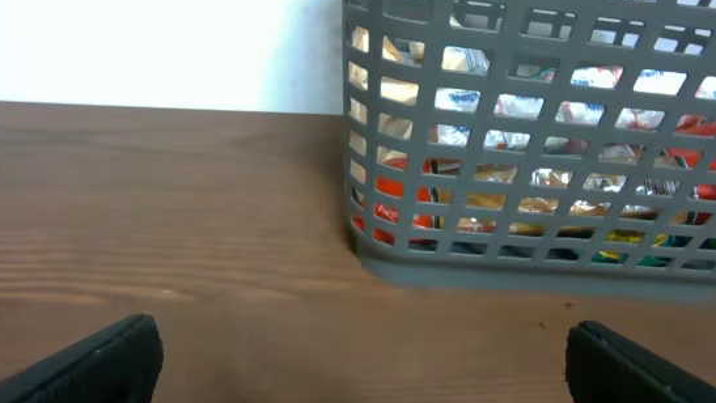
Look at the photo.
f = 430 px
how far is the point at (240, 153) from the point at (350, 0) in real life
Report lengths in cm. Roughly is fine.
about 30 centimetres

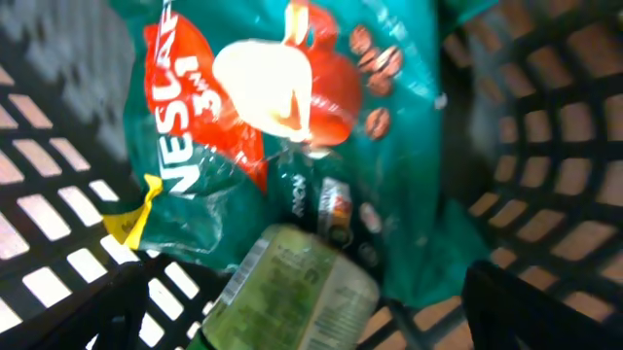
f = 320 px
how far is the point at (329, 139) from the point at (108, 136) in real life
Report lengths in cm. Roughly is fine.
about 18 centimetres

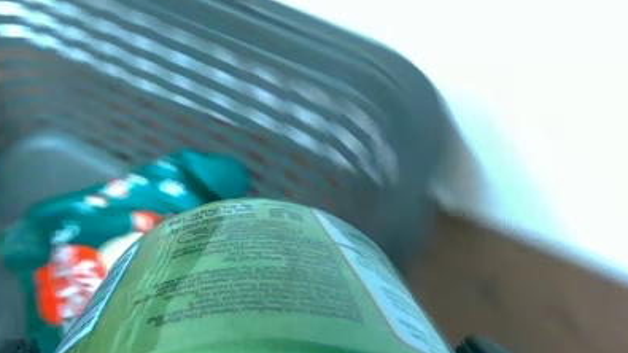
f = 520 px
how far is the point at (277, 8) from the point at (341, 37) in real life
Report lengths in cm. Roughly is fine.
about 5 centimetres

